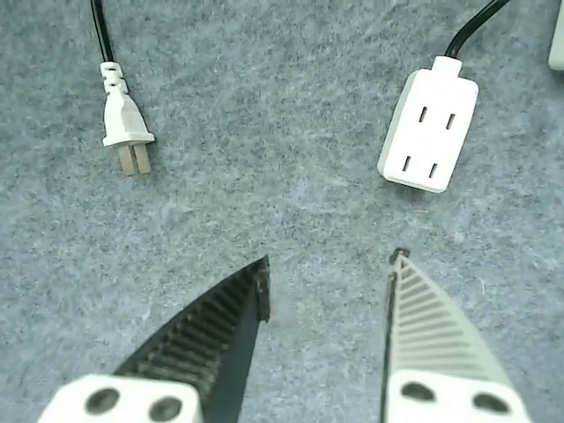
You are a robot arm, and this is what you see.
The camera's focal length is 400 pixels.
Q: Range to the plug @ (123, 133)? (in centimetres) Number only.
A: 18.0
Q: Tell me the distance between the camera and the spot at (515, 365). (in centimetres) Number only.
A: 21.9
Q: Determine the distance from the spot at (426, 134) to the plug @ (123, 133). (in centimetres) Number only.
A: 13.4
